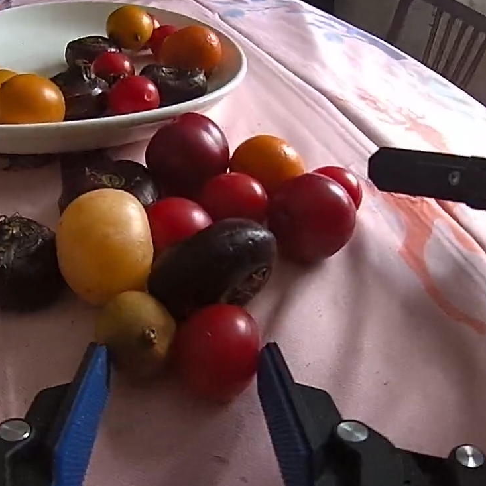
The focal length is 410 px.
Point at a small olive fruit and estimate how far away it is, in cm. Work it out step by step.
Pixel: (135, 331)
Edge pixels: (112, 299), (163, 367)
Apparent size = √((163 − 112)² + (367 − 299)²) = 85 px
True size ≈ 2.7 cm
Distance from the camera = focal length × true size ÷ apparent size = 410 × 2.7 ÷ 85 = 13.0 cm
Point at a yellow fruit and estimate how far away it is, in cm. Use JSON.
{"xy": [106, 244], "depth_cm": 13.0}
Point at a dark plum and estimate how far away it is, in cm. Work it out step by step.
Pixel: (188, 144)
Edge pixels: (153, 175), (223, 133)
Apparent size = √((223 − 153)² + (175 − 133)²) = 82 px
True size ≈ 4.0 cm
Distance from the camera = focal length × true size ÷ apparent size = 410 × 4.0 ÷ 82 = 20.0 cm
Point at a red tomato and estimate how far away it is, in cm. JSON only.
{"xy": [215, 351], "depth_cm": 12.1}
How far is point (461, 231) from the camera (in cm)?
20.5
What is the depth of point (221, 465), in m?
0.114
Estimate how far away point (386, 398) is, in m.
0.132
